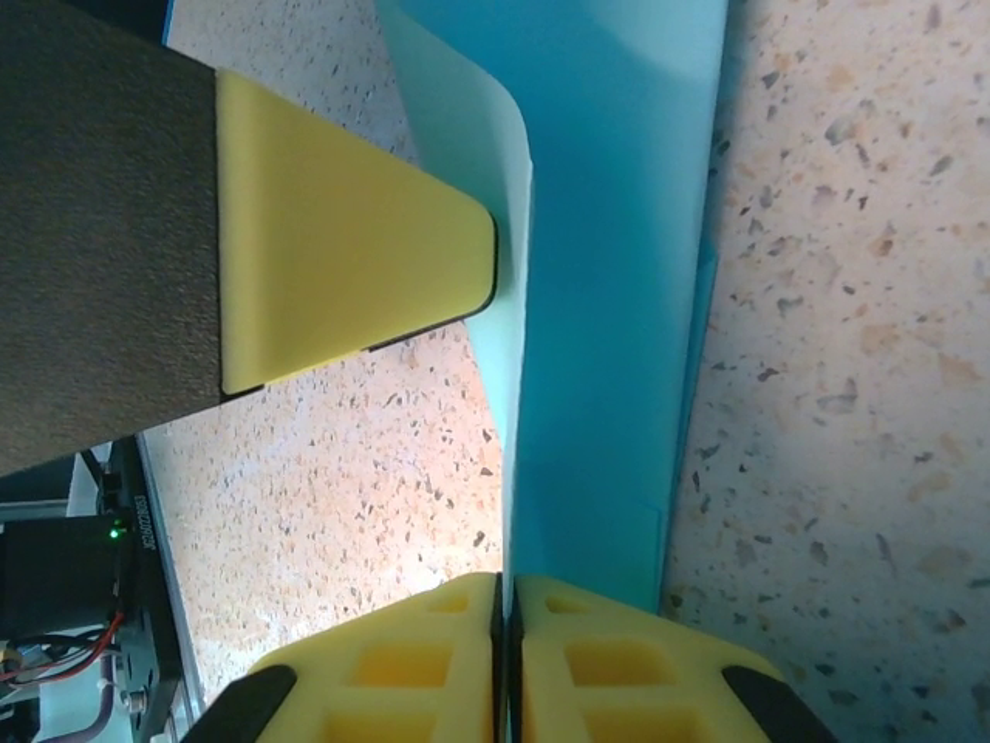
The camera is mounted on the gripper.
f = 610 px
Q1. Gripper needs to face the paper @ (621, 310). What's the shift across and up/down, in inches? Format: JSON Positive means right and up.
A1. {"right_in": 0.7, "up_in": 1.5}

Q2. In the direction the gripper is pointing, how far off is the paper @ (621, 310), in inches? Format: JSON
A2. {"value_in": 1.0}

